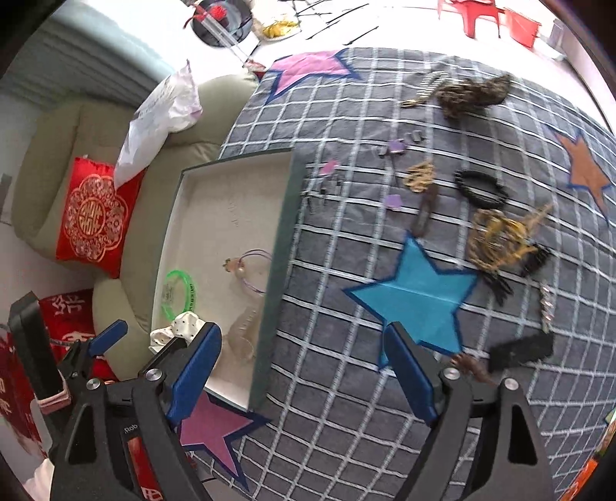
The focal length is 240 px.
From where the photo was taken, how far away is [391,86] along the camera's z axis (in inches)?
9.68

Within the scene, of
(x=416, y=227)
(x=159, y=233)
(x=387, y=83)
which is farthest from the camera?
(x=159, y=233)

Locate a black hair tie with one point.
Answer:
(479,187)

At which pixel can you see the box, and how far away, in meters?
(230, 200), 0.309 meters

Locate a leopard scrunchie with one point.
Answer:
[473, 94]

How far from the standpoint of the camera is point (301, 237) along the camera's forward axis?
259 mm

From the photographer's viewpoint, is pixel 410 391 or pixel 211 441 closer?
pixel 410 391

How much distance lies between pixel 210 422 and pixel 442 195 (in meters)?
0.42

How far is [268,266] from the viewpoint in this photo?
10.46 inches

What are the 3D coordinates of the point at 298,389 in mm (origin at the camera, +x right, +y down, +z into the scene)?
(-3, 136, 231)

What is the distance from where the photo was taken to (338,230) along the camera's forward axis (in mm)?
244

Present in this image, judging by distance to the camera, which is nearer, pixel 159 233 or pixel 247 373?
pixel 247 373

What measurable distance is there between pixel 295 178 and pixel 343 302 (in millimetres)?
141

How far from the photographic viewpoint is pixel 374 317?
0.708 ft

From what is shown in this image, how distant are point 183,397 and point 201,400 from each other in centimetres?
28.4

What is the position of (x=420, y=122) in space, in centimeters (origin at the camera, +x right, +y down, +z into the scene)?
(14.4, -16.9, 22.2)

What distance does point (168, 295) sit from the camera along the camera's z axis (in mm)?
333

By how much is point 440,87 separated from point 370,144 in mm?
144

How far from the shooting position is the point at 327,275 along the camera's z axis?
0.24m

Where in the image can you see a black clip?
(522, 350)

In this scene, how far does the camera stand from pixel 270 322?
0.24m
